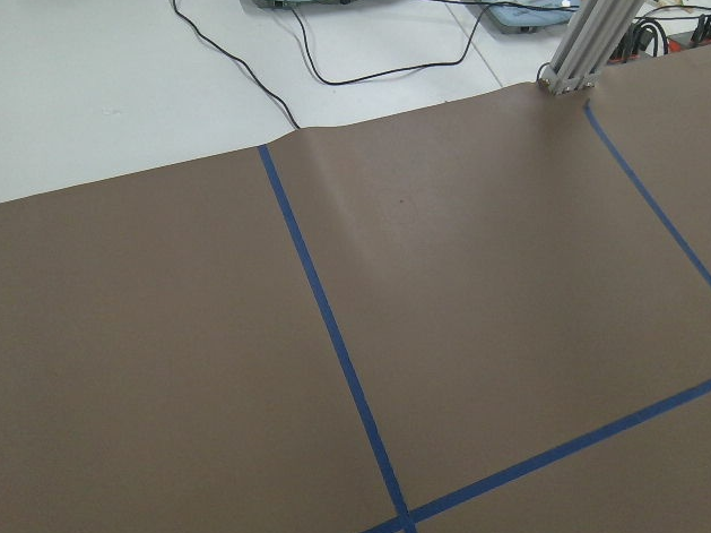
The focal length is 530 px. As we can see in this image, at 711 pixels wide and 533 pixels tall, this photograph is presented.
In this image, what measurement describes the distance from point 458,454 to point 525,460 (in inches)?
2.28

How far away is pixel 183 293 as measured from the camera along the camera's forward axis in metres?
0.487

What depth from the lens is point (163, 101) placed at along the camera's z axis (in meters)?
0.727

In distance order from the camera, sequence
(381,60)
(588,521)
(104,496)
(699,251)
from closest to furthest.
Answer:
(104,496) < (588,521) < (699,251) < (381,60)

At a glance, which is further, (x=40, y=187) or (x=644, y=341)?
(x=40, y=187)

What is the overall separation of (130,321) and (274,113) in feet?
1.271

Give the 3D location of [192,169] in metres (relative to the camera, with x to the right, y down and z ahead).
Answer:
(-0.171, -0.102, 0.553)

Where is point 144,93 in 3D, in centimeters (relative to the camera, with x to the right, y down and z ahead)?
(-29.3, -24.0, 73.0)

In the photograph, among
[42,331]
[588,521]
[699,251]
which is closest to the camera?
[588,521]

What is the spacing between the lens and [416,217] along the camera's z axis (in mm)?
554

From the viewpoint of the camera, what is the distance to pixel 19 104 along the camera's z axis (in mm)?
697

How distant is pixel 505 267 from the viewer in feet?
1.758

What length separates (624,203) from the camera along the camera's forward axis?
0.592 metres

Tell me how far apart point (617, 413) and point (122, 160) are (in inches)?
24.76

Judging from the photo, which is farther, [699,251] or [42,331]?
[699,251]

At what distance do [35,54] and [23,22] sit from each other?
0.076 metres

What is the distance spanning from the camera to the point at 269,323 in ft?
1.583

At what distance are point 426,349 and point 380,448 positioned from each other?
0.100m

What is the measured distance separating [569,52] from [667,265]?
26.6cm

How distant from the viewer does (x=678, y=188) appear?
61.0 centimetres

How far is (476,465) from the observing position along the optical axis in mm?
441

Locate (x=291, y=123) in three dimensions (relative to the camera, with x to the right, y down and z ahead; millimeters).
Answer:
(-90, -198, 734)
